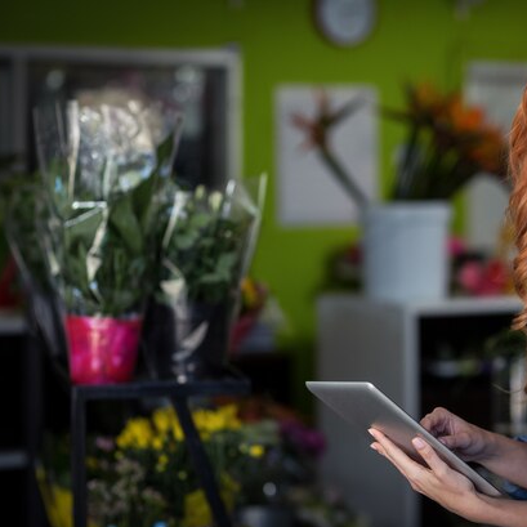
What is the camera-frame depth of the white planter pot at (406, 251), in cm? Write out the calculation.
Edges: (406, 201), (406, 302)
Real size parallel to the image plane ~ 32.7 cm
Size in pixels = 302 - 201 = 101 px
Focal length ~ 1280 px
Distance from the camera = focal length * real size / size in pixels = 1280 * 32.7 / 101 = 414.4 cm
